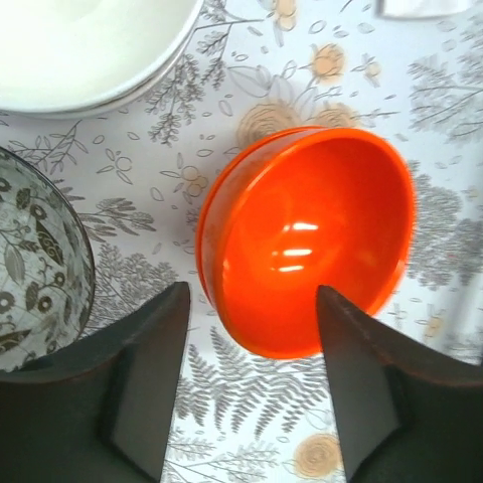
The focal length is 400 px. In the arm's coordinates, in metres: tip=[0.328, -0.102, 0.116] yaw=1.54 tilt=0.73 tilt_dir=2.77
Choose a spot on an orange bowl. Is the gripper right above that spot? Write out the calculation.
Orange bowl: pixel (311, 208)
Spot straight below the gripper: (226, 264)
Error right in the picture ≈ 0.049 m
Error up in the picture ≈ 0.025 m
Picture right, in the arm's axes = (cos(yaw), sin(yaw)) = (cos(1.54), sin(1.54)) = (0.031, 1.000)
Picture up, in the arm's axes = (-sin(yaw), cos(yaw)) = (-1.000, 0.031)
Move = error right × picture right + error up × picture up = 0.049 × (0.031, 1.000) + 0.025 × (-1.000, 0.031) = (-0.023, 0.050) m
Target = tip + move = (0.328, -0.102) + (-0.023, 0.050) = (0.305, -0.052) m
Length of the move = √((-0.023)² + 0.050²) = 0.055 m
Lined up (within 0.02 m)? 0.055 ≥ 0.02, so no
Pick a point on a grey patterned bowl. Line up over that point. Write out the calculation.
Grey patterned bowl: pixel (16, 251)
Spot straight below the gripper: (226, 264)
Error right in the picture ≈ -0.102 m
Error up in the picture ≈ 0.004 m
Picture right, in the arm's axes = (cos(yaw), sin(yaw)) = (cos(1.54), sin(1.54)) = (0.031, 1.000)
Picture up, in the arm's axes = (-sin(yaw), cos(yaw)) = (-1.000, 0.031)
Move = error right × picture right + error up × picture up = -0.102 × (0.031, 1.000) + 0.004 × (-1.000, 0.031) = (-0.007, -0.102) m
Target = tip + move = (0.328, -0.102) + (-0.007, -0.102) = (0.321, -0.204) m
Length of the move = √((-0.007)² + (-0.102)²) = 0.102 m
Lined up before moving (within 0.02 m)? 0.102 ≥ 0.02, so no
